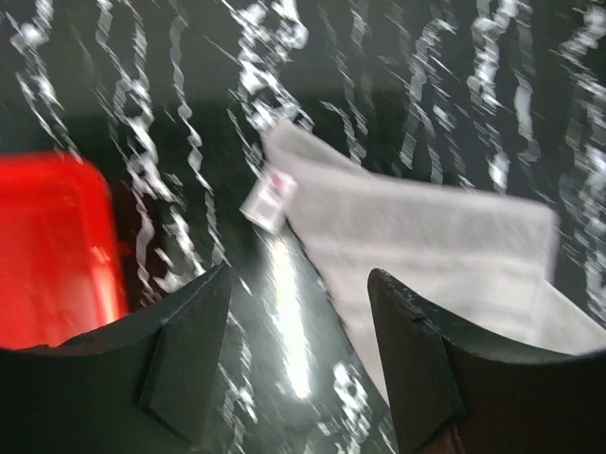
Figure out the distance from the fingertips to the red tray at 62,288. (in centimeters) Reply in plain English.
The red tray at 62,288 is located 22.1 cm from the end effector's fingertips.
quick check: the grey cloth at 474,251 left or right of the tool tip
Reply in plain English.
Aligning the TCP with the grey cloth at 474,251 requires a shift to the right.
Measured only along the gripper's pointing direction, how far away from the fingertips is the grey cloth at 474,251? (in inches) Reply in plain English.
The forward offset of the grey cloth at 474,251 from the gripper's fingertips along the tool axis is 5.3 in.
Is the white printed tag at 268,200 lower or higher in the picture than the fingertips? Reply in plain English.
In the picture, the white printed tag at 268,200 appears higher than the fingertips.
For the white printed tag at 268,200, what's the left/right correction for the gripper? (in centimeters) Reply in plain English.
The lateral shift required before the jaws line up with the white printed tag at 268,200 is 2.9 cm left.
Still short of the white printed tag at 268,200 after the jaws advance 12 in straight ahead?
no
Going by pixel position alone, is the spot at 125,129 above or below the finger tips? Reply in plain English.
In the picture, the spot at 125,129 is above the finger tips.
